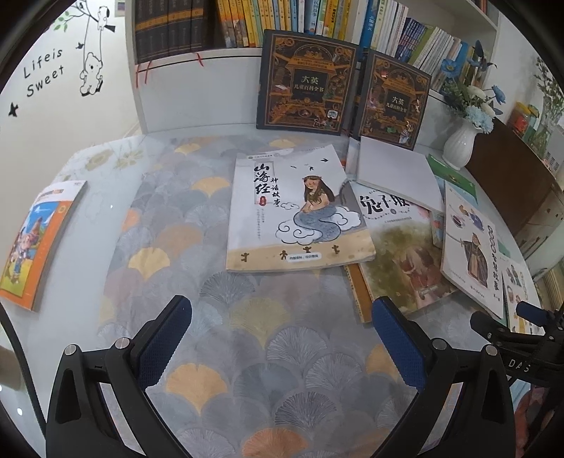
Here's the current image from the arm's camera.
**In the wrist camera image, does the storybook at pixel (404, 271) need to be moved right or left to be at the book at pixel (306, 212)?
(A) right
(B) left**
(B)

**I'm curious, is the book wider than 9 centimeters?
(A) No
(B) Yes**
(B)

